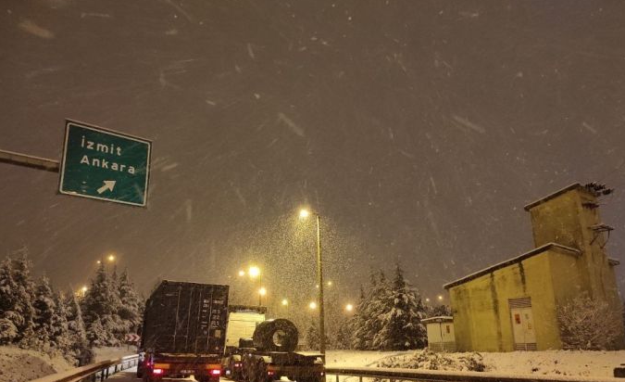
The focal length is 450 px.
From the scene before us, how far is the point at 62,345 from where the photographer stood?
147 ft

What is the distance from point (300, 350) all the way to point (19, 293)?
115 feet

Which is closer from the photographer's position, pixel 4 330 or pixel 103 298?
pixel 4 330

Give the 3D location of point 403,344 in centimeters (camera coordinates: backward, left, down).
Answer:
(-4784, -962, 1627)

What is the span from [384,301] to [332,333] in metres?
26.8

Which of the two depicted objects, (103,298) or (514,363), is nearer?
(514,363)

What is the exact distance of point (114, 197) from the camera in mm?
13024

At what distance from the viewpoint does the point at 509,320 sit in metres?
26.8

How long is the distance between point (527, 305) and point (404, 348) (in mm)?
24033

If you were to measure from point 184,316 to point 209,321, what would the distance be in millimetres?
978

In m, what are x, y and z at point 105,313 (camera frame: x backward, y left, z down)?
(-61.61, 28.45, 16.83)

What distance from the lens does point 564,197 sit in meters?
31.2

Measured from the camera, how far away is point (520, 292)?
2663 cm

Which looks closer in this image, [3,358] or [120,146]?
[120,146]

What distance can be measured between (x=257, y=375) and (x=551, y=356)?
14.1 m

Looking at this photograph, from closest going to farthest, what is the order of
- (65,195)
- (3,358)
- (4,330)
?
(65,195) → (3,358) → (4,330)

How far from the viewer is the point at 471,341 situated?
29.3m

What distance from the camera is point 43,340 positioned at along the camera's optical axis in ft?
140

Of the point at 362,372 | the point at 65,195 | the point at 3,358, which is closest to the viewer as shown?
the point at 65,195

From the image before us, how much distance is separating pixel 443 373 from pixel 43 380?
10.1 metres

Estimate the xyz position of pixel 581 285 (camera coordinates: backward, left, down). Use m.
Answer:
(-27.29, -16.27, 5.68)

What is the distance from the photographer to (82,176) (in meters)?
12.5

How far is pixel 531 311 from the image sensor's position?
25.8 metres
